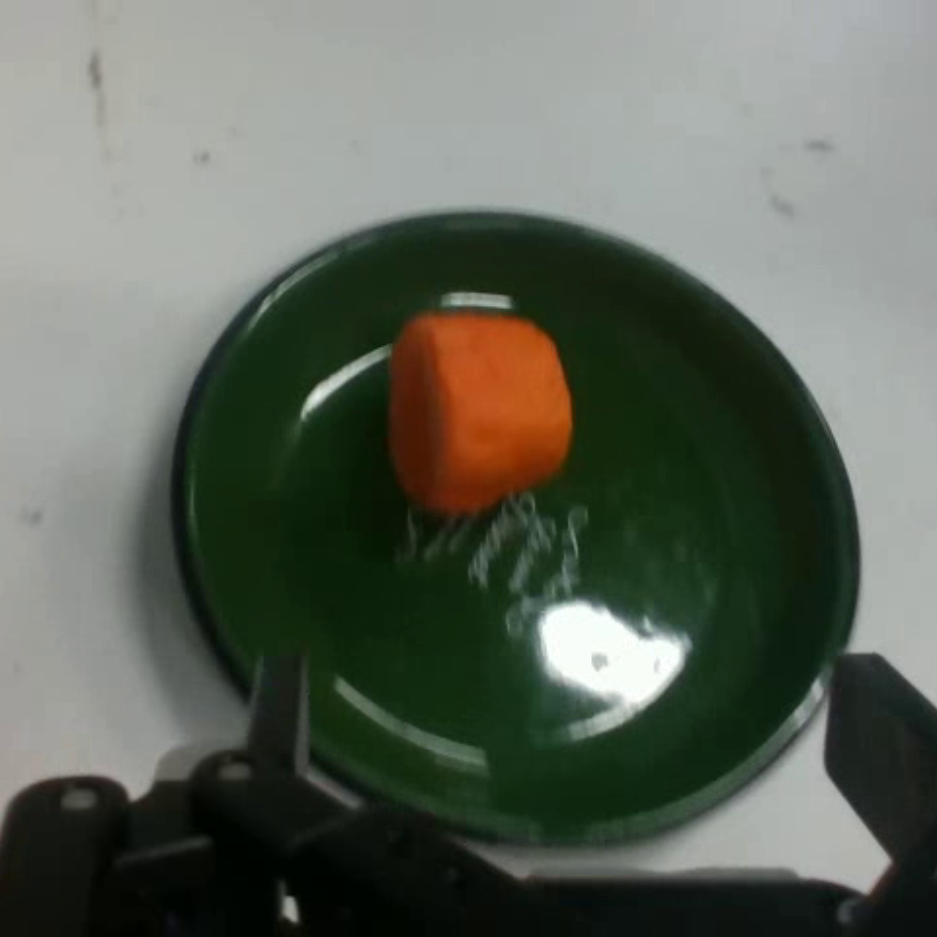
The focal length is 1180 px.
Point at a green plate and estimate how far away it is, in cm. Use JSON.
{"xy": [570, 664], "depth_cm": 37.9}
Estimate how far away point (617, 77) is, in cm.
50.3
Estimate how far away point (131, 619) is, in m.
0.38
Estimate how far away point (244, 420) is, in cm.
39.2
